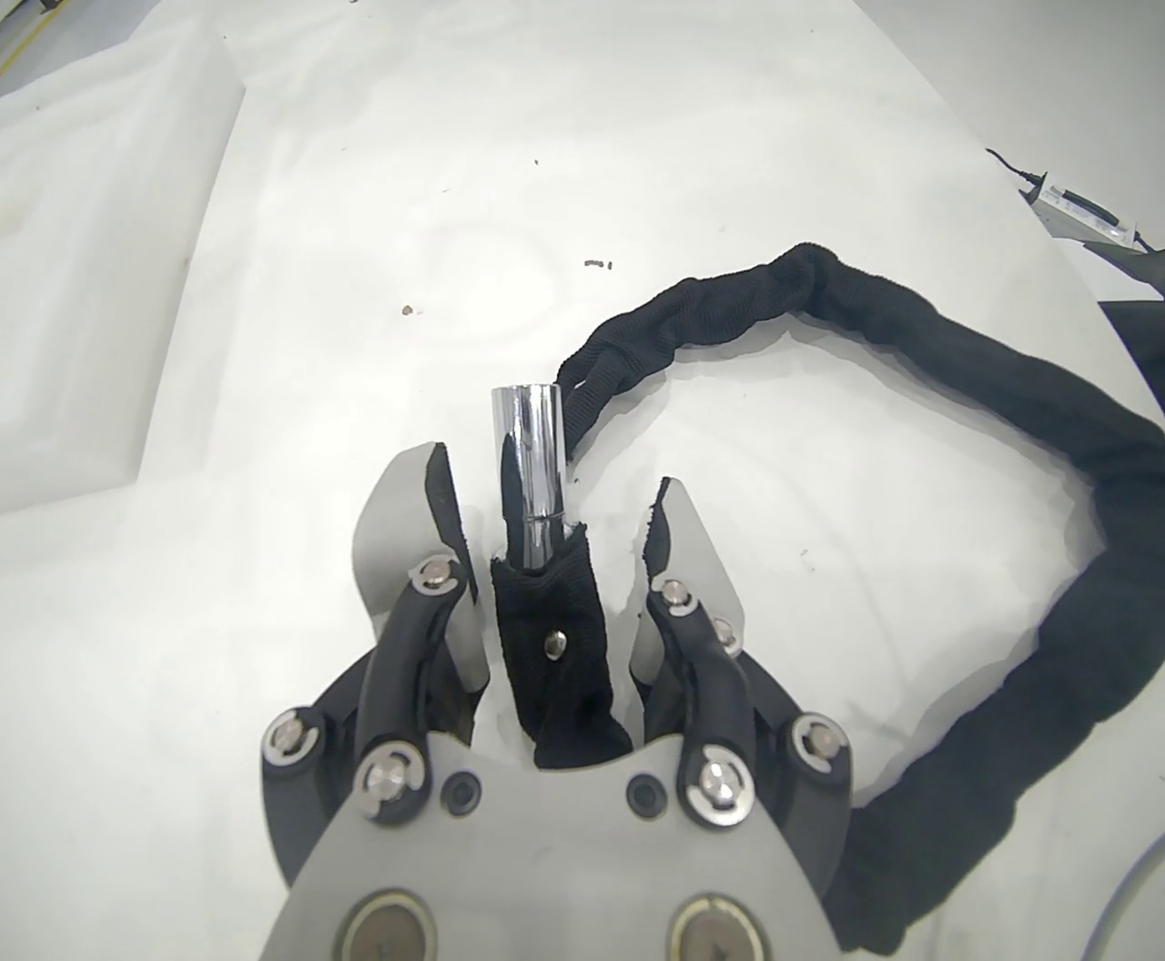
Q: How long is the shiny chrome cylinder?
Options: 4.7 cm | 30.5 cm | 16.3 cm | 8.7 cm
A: 4.7 cm
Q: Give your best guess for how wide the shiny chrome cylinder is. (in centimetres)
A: 1.6 cm
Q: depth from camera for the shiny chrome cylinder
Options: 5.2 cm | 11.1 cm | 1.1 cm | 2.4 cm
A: 11.1 cm
